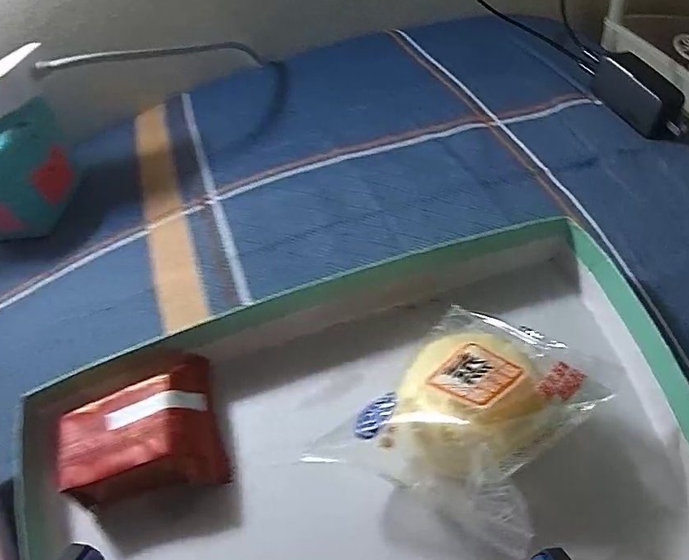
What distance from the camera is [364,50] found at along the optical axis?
0.419 m

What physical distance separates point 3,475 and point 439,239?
273 millimetres

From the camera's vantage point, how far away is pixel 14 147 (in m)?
0.274

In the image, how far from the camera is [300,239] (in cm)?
28.2

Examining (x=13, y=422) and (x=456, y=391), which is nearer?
(x=456, y=391)

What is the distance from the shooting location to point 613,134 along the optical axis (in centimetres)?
33.1

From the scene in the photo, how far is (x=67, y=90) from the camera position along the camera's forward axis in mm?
365

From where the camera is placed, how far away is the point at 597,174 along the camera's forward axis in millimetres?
302

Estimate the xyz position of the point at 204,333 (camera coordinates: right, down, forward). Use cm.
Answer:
(-6.4, 2.3, 22.3)

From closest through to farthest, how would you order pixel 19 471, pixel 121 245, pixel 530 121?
pixel 19 471
pixel 121 245
pixel 530 121

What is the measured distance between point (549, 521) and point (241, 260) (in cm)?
20.4

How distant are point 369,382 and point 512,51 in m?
0.349

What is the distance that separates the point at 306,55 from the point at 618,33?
34.0 cm

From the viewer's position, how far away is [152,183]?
1.100ft

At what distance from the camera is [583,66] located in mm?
363

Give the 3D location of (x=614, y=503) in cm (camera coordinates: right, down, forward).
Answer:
(11.9, 8.8, 17.8)

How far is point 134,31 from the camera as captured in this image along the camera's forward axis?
352mm

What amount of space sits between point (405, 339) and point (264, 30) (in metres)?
0.315

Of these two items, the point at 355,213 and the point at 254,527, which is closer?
the point at 254,527

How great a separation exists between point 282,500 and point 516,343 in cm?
11.5

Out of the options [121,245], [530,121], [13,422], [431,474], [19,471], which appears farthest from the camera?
[530,121]

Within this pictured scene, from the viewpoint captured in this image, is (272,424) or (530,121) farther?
(530,121)

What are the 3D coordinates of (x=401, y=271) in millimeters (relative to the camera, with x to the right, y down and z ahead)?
(26, -4, 234)
